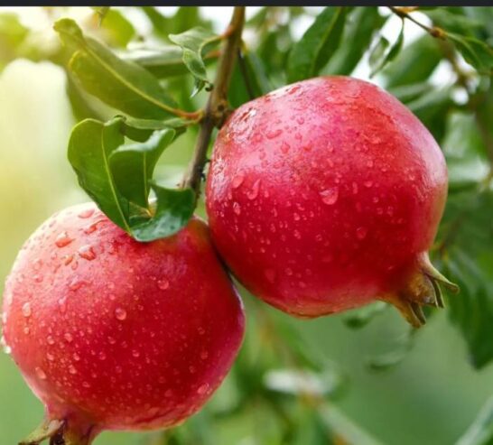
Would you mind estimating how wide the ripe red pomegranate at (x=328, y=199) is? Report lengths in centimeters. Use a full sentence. For the ripe red pomegranate at (x=328, y=199), the width is 9.6 centimeters.
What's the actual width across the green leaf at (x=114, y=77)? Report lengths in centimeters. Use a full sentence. The green leaf at (x=114, y=77) is roughly 1.8 centimeters across.
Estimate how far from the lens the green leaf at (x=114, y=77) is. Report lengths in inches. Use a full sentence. Looking through the camera, the green leaf at (x=114, y=77) is about 21.6 inches away.
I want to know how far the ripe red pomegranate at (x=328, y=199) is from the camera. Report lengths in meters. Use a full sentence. The camera sees the ripe red pomegranate at (x=328, y=199) at a depth of 0.471 meters.
